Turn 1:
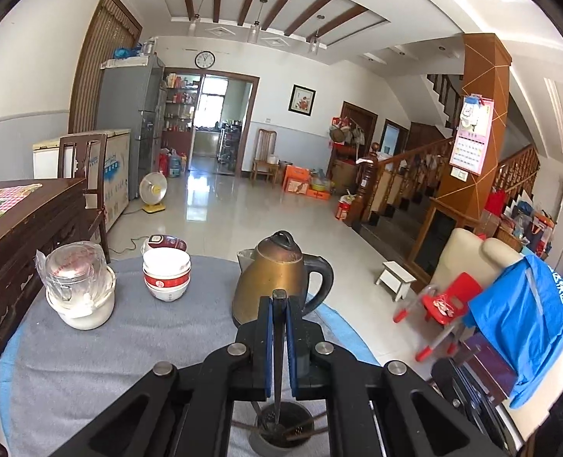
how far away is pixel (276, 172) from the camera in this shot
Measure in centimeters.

440.5

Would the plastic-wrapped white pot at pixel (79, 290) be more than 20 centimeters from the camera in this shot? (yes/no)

yes

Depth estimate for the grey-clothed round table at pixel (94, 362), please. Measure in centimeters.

29.1

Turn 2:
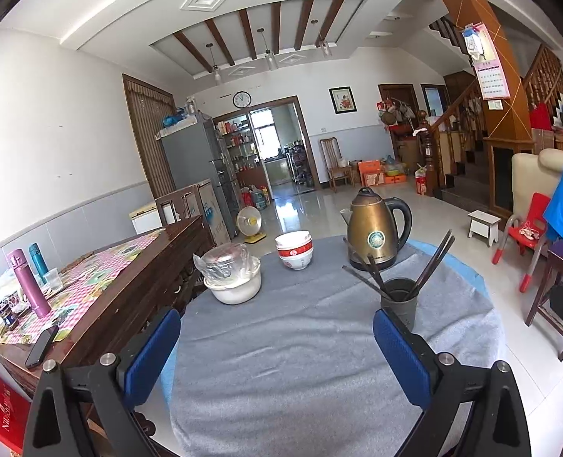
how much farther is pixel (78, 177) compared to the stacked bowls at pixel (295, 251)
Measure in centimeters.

55.5

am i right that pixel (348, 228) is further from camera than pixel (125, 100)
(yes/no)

no

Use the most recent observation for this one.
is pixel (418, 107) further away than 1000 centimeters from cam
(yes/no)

no

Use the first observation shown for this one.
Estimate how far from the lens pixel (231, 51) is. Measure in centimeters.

340.3

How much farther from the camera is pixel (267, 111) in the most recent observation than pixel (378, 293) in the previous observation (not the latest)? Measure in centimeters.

266.7

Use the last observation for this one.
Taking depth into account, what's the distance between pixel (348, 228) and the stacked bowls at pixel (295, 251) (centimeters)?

17.7

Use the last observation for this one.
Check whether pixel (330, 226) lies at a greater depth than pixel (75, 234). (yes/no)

yes

